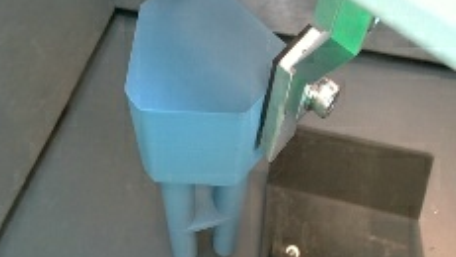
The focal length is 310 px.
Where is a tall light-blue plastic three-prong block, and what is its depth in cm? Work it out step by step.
Location: (198, 72)
Edge pixels: (131, 107), (254, 131)
Size in pixels = √((254 − 131)² + (131 − 107)²) = 125 px
Real size ≈ 6.0 cm
Distance from the camera = focal length × real size ÷ size in pixels = 310 × 6.0 ÷ 125 = 14.9 cm
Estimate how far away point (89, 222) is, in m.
0.258
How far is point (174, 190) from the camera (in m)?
0.194
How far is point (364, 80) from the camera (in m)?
0.323
